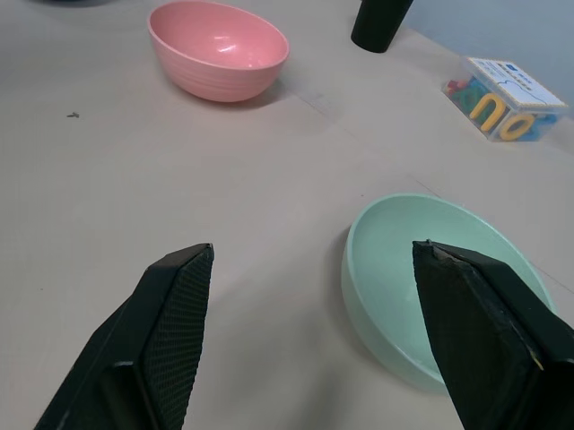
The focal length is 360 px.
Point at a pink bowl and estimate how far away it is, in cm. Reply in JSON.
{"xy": [220, 51], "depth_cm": 37.7}
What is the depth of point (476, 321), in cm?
6.8
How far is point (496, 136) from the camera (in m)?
0.443
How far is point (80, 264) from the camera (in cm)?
20.5
